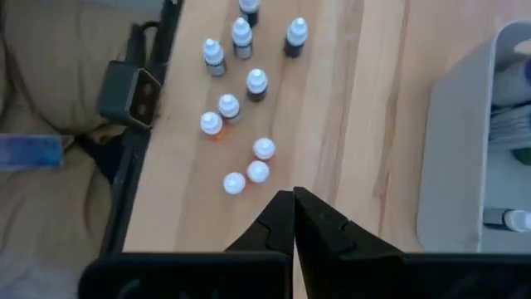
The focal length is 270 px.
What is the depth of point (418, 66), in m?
0.27
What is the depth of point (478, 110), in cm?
18.9
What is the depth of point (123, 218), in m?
0.24
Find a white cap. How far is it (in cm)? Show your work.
Pixel: (264, 144)
Opposite edges: (253, 149), (275, 149)
Size in pixels = 275 - 253 = 22 px
Physical size ≈ 1.8 cm
Depth = focal length · physical size / size in pixels = 270 · 1.8 / 22 = 22.1 cm
